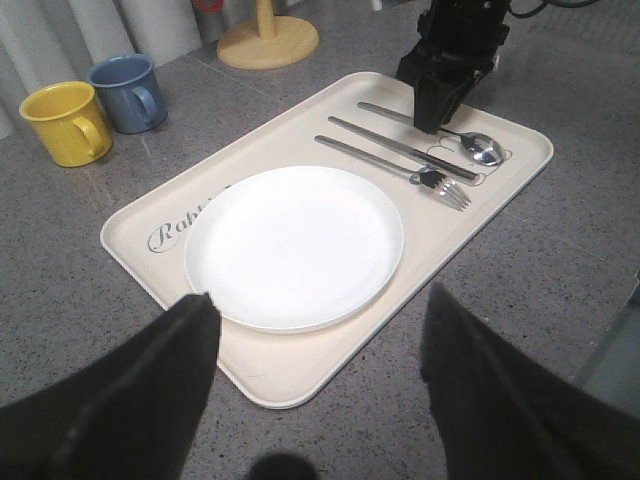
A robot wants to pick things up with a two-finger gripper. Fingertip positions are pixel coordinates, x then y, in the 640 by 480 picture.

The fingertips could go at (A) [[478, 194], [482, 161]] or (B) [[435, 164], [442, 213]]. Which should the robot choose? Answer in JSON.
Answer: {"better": "B", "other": "misses"}

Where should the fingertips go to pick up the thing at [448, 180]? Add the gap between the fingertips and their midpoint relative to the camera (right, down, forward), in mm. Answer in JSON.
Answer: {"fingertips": [[428, 165], [443, 212]], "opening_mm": 68, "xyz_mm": [109, -29, 466]}

